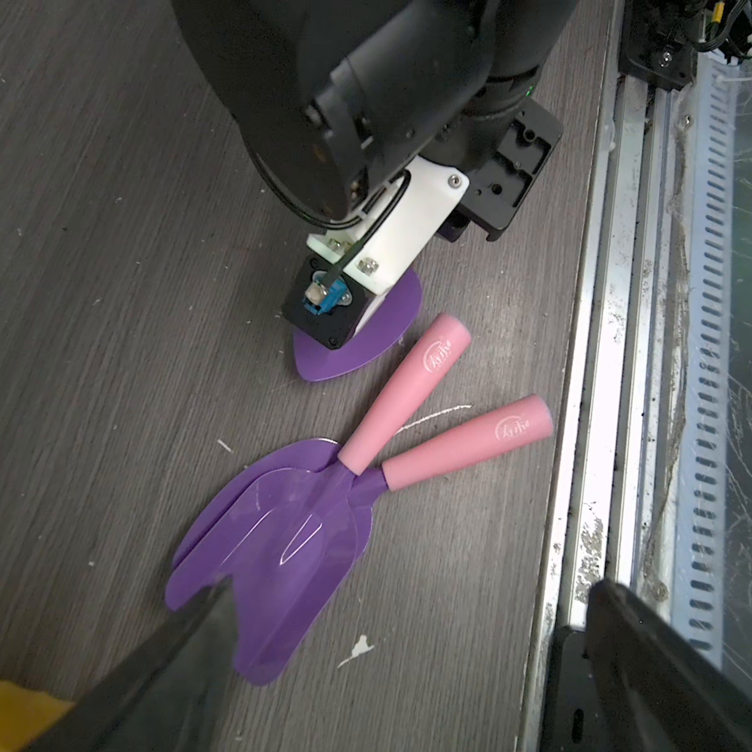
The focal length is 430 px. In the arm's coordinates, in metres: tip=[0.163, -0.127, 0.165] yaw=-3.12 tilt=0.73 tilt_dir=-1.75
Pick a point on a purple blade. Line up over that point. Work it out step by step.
Purple blade: at (318, 362)
Going straight down, the gripper lands at: (356, 535)
Error right in the image ≈ -0.025 m
Error up in the image ≈ 0.090 m
Image right, in the arm's axes = (cos(yaw), sin(yaw)) = (cos(-3.12), sin(-3.12)) = (-1.000, -0.022)
Image up, in the arm's axes = (-sin(yaw), cos(yaw)) = (0.022, -1.000)
Move = error right * image right + error up * image up = -0.025 * (-1.000, -0.022) + 0.090 * (0.022, -1.000) = (0.027, -0.089) m
Target = tip + move = (0.163, -0.127) + (0.027, -0.089) = (0.190, -0.216) m
Distance to move = sqrt(0.027^2 + (-0.089)^2) = 0.093 m
Lined up before the move (within 0.02 m)? 0.093 >= 0.02, so no
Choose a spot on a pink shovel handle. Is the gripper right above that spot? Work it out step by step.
Pink shovel handle: at (441, 344)
Going straight down, the gripper lands at: (356, 535)
Error right in the image ≈ 0.044 m
Error up in the image ≈ 0.097 m
Image right, in the arm's axes = (cos(yaw), sin(yaw)) = (cos(-3.12), sin(-3.12)) = (-1.000, -0.022)
Image up, in the arm's axes = (-sin(yaw), cos(yaw)) = (0.022, -1.000)
Move = error right * image right + error up * image up = 0.044 * (-1.000, -0.022) + 0.097 * (0.022, -1.000) = (-0.042, -0.098) m
Target = tip + move = (0.163, -0.127) + (-0.042, -0.098) = (0.121, -0.225) m
Distance to move = sqrt((-0.042)^2 + (-0.098)^2) = 0.107 m
Lined up (within 0.02 m)? 0.107 >= 0.02, so no
